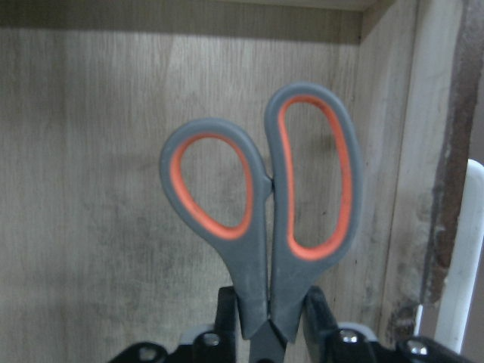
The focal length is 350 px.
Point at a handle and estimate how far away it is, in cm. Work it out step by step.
Location: (303, 262)
Edge pixels: (275, 212), (360, 209)
Span in pixels = √((360 − 275)² + (212 − 209)²) = 85 px
Real span ≈ 3.6 cm
Distance from the camera = focal length × real span ÷ span in pixels = 350 × 3.6 ÷ 85 = 14.8 cm
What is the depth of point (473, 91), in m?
0.13
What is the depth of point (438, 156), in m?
0.14
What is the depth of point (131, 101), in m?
0.18
